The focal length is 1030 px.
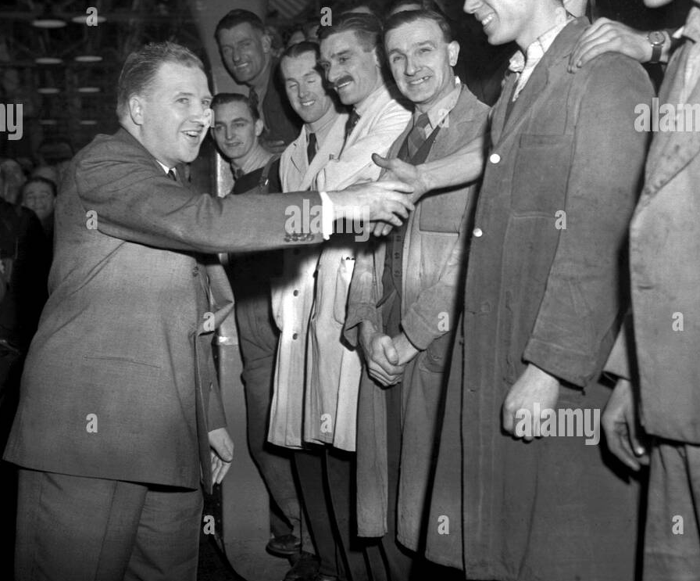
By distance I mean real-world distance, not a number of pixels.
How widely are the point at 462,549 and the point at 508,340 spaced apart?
0.51 metres

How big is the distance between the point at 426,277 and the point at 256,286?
1403 millimetres

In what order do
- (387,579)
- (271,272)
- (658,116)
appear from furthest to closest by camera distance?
(271,272), (387,579), (658,116)

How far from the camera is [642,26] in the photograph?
2.70 m

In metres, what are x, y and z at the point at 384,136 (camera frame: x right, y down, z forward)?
(0.11, -0.49, 3.25)

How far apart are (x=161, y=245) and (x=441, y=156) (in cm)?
80

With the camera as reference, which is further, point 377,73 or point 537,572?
point 377,73

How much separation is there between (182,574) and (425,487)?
727 mm

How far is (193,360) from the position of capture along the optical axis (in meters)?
2.77

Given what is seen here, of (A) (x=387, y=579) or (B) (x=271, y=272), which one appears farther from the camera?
(B) (x=271, y=272)

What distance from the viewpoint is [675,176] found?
1.84 meters

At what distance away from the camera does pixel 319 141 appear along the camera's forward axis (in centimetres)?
374

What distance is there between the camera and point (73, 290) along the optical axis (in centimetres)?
266

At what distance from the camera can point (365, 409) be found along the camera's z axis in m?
3.07

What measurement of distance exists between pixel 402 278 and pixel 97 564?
1.12 meters

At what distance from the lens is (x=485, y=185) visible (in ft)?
7.72

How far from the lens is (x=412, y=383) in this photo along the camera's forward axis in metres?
2.82

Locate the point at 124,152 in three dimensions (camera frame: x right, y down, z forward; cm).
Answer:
(-59, -36, 267)

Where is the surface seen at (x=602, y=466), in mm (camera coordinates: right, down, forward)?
(532, 370, 2201)

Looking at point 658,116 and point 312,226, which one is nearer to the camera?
point 658,116

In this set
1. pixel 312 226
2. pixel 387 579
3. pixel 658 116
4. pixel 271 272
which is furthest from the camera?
pixel 271 272

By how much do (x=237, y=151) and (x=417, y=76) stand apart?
1.39m

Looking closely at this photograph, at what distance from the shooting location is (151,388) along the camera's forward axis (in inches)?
104
